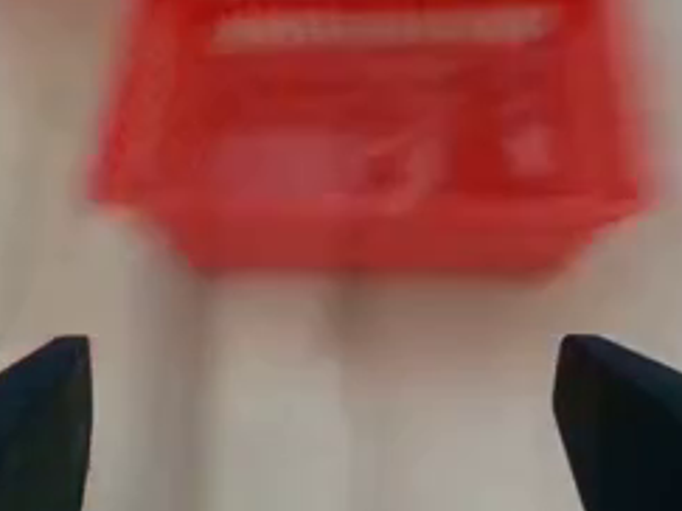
Seen from the camera, the surface at (175, 209) lies at a depth of 24.6cm.
Given the surface at (377, 335) and the surface at (209, 116), the farther one from the lens is the surface at (209, 116).
Measured from the camera, the surface at (677, 206) is 29.8cm away.
Measured in 3D, the distance from the surface at (377, 335) to the surface at (307, 273) is 3.0cm.
From the viewpoint of this photo, the surface at (307, 273) is 29.4cm away.
